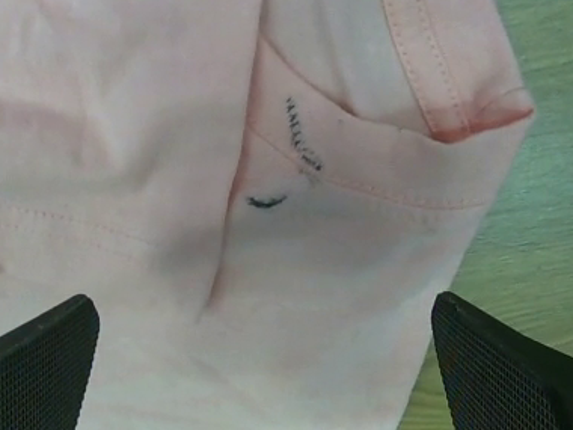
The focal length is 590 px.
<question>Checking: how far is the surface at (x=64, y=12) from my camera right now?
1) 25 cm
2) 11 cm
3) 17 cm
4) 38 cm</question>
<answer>3</answer>
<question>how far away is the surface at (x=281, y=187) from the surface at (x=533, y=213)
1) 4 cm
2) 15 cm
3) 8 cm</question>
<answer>3</answer>
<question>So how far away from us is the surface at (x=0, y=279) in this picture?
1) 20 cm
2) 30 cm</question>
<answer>1</answer>
